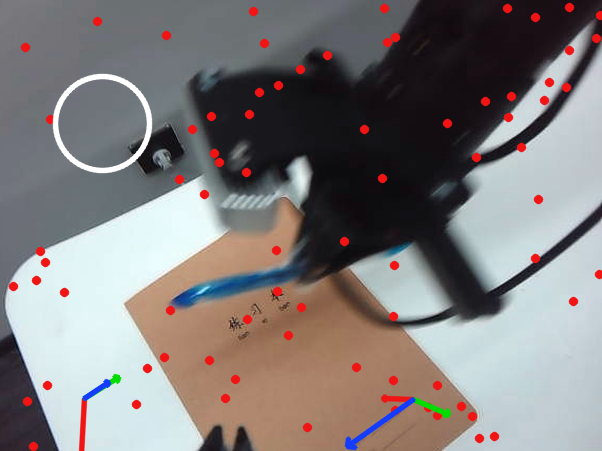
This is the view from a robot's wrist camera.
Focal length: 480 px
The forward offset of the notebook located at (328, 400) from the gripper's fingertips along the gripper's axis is 208 millimeters.
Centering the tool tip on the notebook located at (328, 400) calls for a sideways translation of 50 millimeters to the right.
